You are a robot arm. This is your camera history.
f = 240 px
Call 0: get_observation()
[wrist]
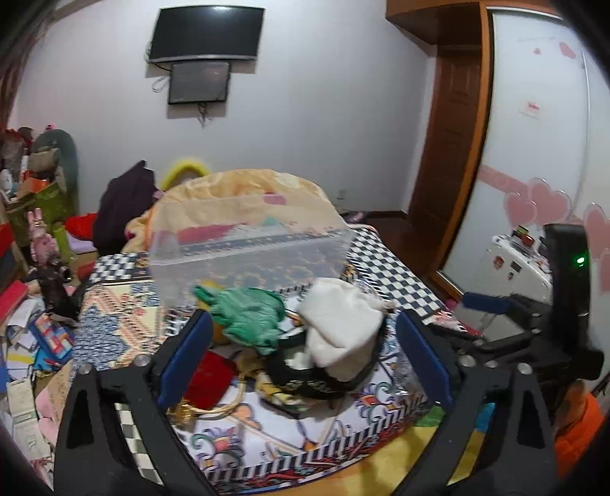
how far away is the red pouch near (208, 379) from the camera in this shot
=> 17.5 centimeters
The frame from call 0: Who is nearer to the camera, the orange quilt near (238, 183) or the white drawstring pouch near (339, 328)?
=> the white drawstring pouch
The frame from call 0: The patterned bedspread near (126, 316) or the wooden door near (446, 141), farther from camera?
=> the wooden door
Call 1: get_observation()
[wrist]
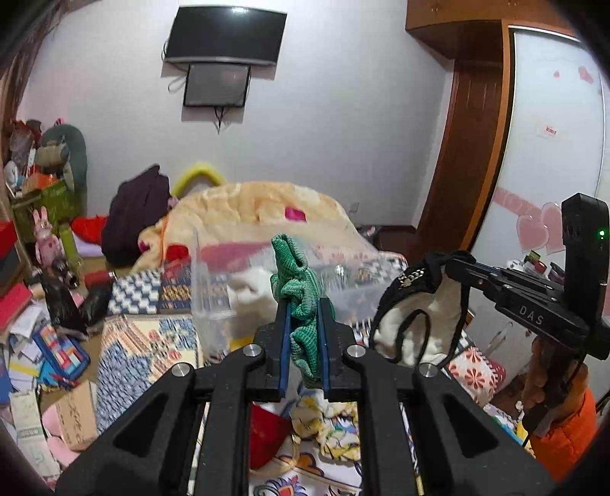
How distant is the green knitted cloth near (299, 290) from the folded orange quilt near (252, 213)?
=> 73.8 centimeters
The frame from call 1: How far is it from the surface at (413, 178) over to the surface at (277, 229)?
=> 189.8 centimeters
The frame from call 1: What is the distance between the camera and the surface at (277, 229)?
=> 74.7 centimeters
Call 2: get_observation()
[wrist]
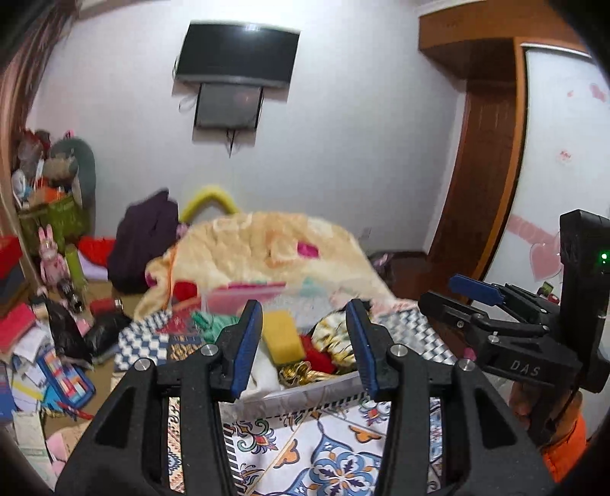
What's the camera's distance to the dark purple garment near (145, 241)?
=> 67.0 centimeters
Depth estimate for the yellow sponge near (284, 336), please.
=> 21.9 centimeters
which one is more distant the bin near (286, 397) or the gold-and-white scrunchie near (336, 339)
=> the gold-and-white scrunchie
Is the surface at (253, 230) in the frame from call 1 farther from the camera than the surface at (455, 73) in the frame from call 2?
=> no
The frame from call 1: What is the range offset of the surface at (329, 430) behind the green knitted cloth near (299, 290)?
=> 4.7 centimeters
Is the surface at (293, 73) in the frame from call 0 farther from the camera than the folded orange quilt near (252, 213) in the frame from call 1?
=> yes
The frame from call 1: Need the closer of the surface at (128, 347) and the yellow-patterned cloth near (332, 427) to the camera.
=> the yellow-patterned cloth near (332, 427)
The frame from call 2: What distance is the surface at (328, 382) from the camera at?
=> 20.1 centimeters
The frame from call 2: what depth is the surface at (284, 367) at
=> 21.1 centimeters
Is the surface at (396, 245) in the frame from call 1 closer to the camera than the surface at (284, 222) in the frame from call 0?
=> no
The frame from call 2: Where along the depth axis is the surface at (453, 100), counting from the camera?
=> 166.5 centimeters
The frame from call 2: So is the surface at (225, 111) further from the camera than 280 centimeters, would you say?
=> no
